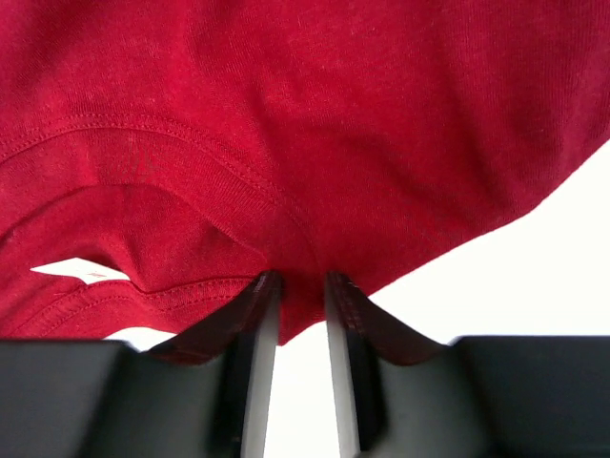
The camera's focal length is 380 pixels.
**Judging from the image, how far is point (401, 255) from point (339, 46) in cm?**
7.3 centimeters

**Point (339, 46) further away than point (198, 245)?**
no

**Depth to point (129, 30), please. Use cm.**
11.9 centimeters

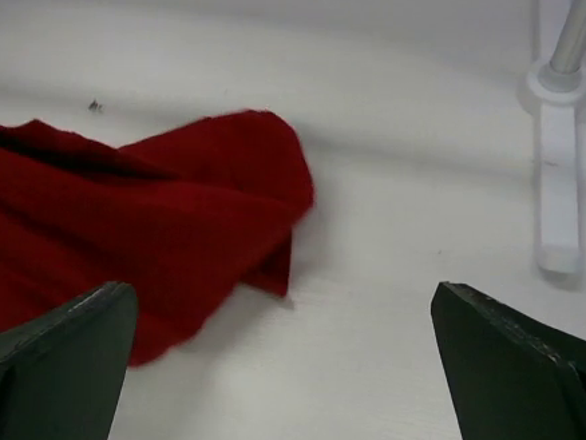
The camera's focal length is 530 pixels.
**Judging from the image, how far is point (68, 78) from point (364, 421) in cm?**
46.6 centimeters

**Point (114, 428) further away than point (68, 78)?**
no

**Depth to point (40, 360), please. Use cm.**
9.3 centimeters

